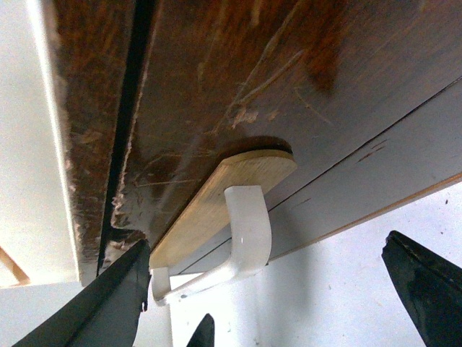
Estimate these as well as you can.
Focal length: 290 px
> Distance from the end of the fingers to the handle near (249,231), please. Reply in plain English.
Straight-line range from the fingertips to the handle near (249,231): 0.9 centimeters.
